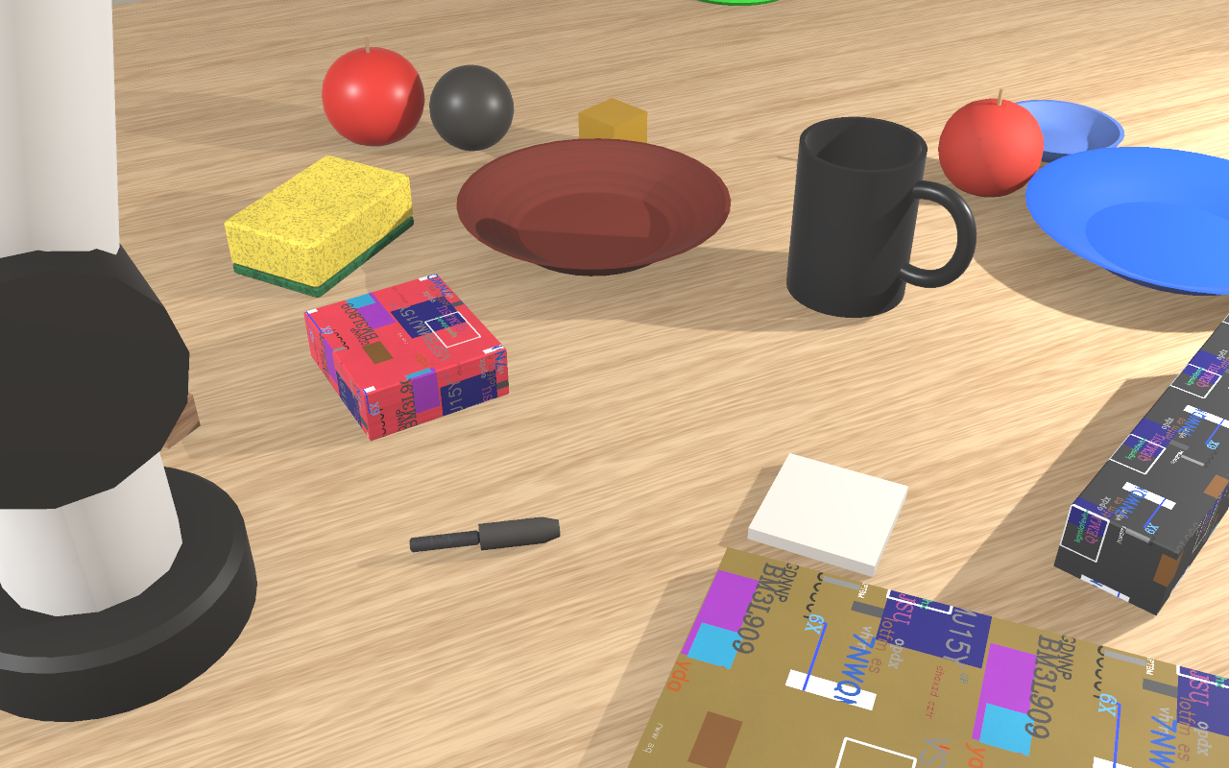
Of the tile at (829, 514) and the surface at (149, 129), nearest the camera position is the tile at (829, 514).
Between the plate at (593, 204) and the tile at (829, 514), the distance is 31cm.
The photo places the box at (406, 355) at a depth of 62cm.
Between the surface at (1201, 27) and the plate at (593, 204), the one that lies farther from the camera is the surface at (1201, 27).
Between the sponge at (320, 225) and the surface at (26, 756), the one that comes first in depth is the surface at (26, 756).
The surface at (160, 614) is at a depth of 47cm.
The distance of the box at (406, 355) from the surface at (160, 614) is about 19cm.
